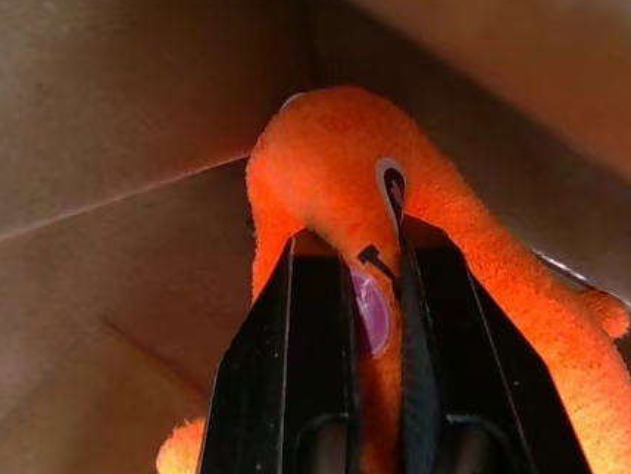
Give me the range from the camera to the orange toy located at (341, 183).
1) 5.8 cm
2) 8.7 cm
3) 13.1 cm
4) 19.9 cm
2
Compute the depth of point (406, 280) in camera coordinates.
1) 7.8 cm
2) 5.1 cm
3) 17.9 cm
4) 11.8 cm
1
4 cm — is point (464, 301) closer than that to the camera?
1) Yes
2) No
2
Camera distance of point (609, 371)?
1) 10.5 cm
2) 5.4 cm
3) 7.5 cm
1
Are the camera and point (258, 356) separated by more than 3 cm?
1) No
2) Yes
2
